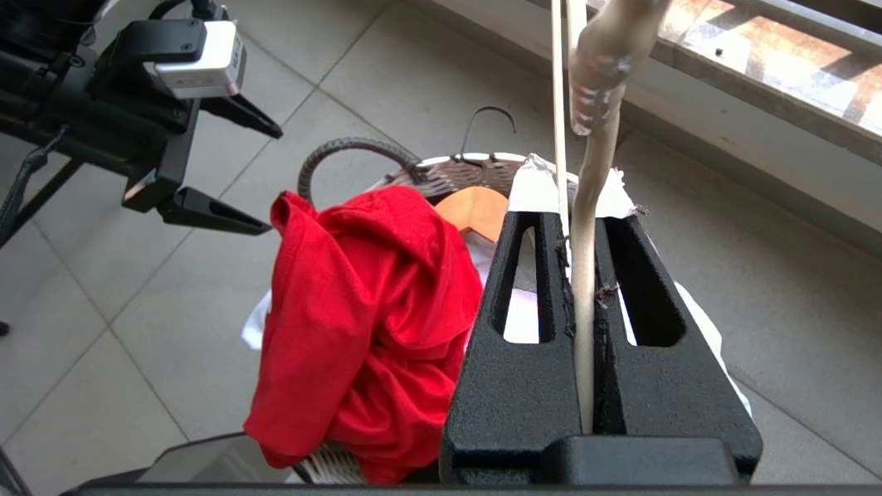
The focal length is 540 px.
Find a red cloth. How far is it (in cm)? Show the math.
Location: (375, 285)
Edge pixels: (351, 450), (384, 189)
Span in the image = √((384 − 351)² + (450 − 189)²) = 263 px
Physical span ≈ 20.8 cm
Distance from the camera = focal length × physical span / span in the image = 540 × 20.8 / 263 = 42.7 cm
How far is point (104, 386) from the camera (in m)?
0.98
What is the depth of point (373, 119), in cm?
103.9
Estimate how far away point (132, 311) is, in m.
1.03
